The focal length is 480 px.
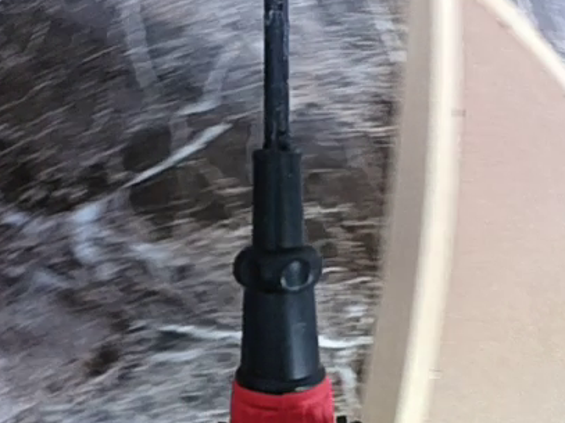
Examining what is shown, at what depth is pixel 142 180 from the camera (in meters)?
0.15

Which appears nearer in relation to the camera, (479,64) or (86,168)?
(86,168)

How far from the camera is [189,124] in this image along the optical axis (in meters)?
0.17

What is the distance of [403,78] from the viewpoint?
0.774 feet

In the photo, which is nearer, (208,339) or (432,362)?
(208,339)

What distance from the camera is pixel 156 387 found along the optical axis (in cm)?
15.1

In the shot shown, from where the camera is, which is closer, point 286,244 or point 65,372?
point 286,244

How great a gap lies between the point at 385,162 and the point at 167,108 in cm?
11.2

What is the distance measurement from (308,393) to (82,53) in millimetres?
128

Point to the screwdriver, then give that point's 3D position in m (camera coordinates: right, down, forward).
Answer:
[278, 275], at (-0.001, 0.010, 0.074)

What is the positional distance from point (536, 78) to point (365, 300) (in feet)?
0.74

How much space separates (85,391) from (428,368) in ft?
0.48

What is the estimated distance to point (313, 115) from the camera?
0.658 ft

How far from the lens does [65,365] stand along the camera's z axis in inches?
5.26

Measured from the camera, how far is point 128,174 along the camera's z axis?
0.15m

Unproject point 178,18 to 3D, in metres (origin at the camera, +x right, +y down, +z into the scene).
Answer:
(-0.039, -0.072, 0.164)

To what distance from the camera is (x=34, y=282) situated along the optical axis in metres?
0.13

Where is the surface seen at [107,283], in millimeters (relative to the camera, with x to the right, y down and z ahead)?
(-56, 23, 144)
